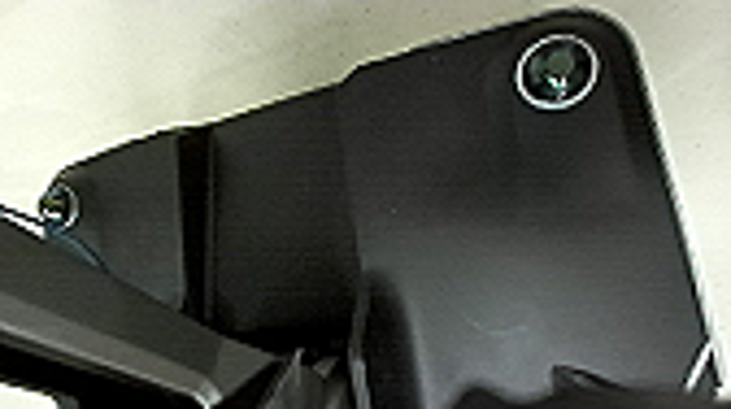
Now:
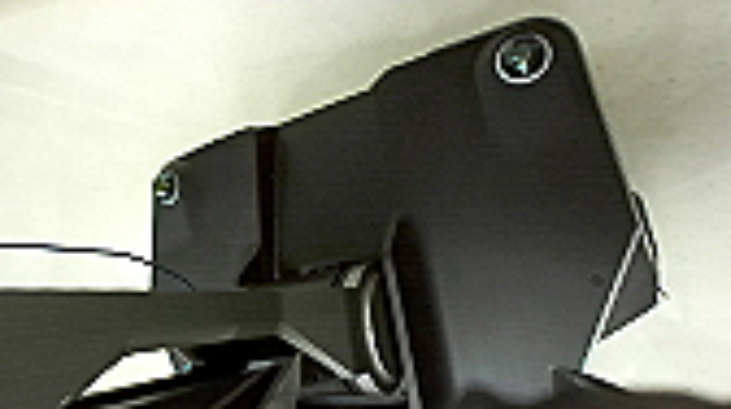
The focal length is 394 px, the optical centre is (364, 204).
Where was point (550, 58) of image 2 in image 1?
[595, 75]
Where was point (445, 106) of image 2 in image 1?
[442, 130]
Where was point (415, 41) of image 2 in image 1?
[393, 9]
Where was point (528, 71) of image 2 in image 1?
[564, 92]
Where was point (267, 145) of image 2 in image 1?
[193, 150]
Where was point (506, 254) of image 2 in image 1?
[518, 351]
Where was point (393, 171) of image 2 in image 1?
[366, 218]
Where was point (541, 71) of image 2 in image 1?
[582, 93]
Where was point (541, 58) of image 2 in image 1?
[585, 75]
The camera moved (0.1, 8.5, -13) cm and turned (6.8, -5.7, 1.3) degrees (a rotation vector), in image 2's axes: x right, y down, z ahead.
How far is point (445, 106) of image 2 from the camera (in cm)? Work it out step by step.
Match in image 1: (442, 130)
Lens distortion: small
With the camera's turn undone = (442, 130) rotated by (-6.8, 5.7, -1.3) degrees = (481, 174)
Parallax in y = 174 - 106 = 68 px
Pixels from centre = 174 - 204 = -30 px
Depth = (focal length × move down - pixels from centre × move ahead) / parallax = (394 × 8.5 - (-30) × (-13)) / 68 = (3349 - 390) / 68 = 2959 / 68 = 43.5 cm
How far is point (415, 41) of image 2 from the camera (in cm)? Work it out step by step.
Match in image 1: (393, 9)
Lens distortion: small
With the camera's turn undone = (393, 9) rotated by (-6.8, 5.7, -1.3) degrees = (427, 61)
Parallax in y = 61 - 41 = 20 px
Pixels from centre = 61 - 204 = -143 px
Depth = (focal length × move down - pixels from centre × move ahead) / parallax = (394 × 8.5 - (-143) × (-13)) / 20 = (3349 - 1859) / 20 = 1490 / 20 = 74.5 cm
